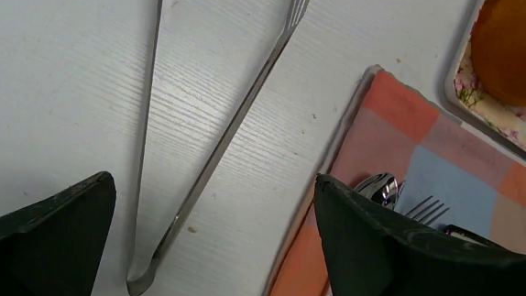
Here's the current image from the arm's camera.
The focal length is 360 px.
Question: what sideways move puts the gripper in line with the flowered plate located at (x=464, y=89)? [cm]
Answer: Probably 22.9cm to the right.

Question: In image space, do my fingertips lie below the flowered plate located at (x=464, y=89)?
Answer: Yes.

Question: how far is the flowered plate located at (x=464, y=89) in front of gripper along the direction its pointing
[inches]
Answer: About 6.7in, forward only.

